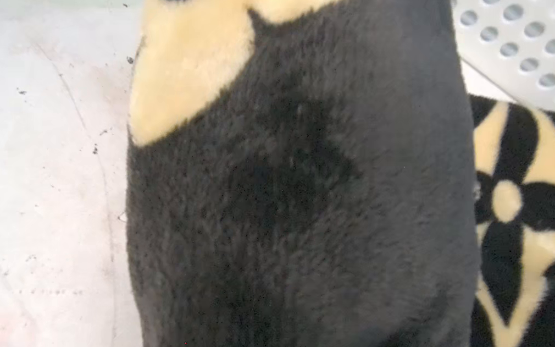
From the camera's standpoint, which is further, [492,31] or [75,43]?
[492,31]

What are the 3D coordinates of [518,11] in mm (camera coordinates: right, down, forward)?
(127, -79, 226)

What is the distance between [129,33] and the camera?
0.193m

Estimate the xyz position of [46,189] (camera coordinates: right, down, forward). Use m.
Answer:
(-0.101, 0.007, 0.152)

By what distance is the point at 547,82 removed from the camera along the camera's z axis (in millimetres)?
240

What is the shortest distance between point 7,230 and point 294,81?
0.450 feet

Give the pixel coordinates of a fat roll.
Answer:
(279,228)

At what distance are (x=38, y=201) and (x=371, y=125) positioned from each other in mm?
142

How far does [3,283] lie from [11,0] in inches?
5.04

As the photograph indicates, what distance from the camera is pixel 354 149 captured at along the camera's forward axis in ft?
0.249

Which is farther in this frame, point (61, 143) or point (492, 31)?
point (492, 31)

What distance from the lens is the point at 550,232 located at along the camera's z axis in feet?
0.687

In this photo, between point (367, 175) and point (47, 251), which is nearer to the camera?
point (367, 175)

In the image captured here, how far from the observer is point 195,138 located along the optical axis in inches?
3.05

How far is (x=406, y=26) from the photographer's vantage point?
0.086 meters

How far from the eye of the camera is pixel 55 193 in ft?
0.501

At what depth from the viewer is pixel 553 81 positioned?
23.8cm

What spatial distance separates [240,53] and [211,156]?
2.1 cm
